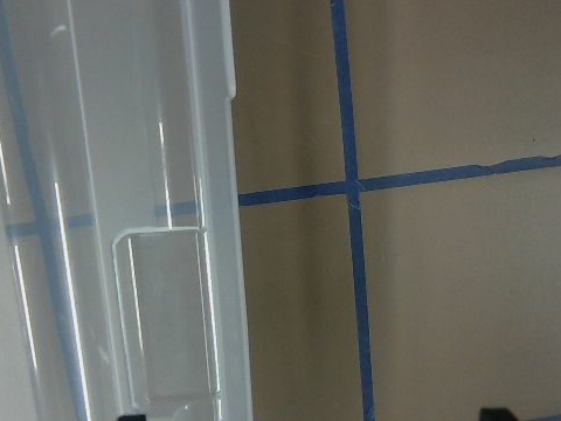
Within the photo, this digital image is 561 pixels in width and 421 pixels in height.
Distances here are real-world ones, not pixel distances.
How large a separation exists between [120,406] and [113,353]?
4.7 centimetres

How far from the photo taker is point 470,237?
0.456m

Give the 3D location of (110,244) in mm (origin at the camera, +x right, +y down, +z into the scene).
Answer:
(-132, 27, 419)

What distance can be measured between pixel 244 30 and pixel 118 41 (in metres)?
0.091

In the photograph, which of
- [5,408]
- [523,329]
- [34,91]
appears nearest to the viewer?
[34,91]

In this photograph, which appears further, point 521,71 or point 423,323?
point 423,323

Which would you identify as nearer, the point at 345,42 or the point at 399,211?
the point at 345,42

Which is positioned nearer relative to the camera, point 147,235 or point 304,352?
point 147,235

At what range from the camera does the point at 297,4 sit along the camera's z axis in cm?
40.4

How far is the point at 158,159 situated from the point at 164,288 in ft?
0.336

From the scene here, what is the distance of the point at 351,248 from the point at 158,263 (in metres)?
0.156

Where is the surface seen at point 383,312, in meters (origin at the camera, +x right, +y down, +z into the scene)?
(0.087, 0.086, 0.459)

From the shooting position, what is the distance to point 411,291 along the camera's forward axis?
0.458 meters

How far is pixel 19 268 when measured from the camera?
41.2 cm

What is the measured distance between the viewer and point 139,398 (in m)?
0.445

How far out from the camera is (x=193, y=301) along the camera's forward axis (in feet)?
1.430

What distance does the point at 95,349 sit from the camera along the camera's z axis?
1.418ft

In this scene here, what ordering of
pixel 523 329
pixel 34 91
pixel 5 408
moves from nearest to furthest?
pixel 34 91
pixel 5 408
pixel 523 329

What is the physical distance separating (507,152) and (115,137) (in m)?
0.310

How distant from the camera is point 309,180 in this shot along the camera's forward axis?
1.410 ft

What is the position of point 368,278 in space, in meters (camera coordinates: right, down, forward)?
(0.073, 0.057, 0.451)

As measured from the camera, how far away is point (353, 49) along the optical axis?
416mm

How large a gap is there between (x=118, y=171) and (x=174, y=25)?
115 millimetres
